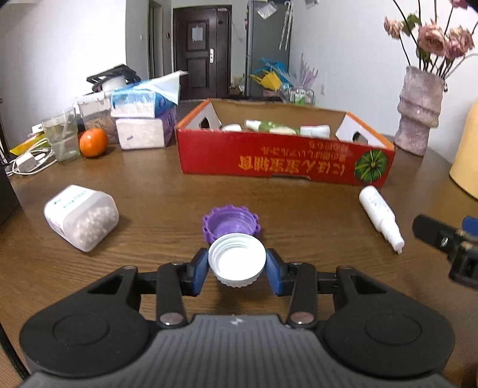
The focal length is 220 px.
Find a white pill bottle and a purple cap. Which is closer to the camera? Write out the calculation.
White pill bottle: pixel (82, 214), depth ≈ 18.2 cm
Purple cap: pixel (226, 220), depth ≈ 22.4 cm
Depths: 18.2 < 22.4
Answer: white pill bottle
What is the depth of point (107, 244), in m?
0.208
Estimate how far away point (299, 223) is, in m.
0.245
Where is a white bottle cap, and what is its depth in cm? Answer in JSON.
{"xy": [236, 258], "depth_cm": 14.9}
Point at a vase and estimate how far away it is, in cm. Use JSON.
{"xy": [410, 131], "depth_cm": 45.6}
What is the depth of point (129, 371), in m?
0.035
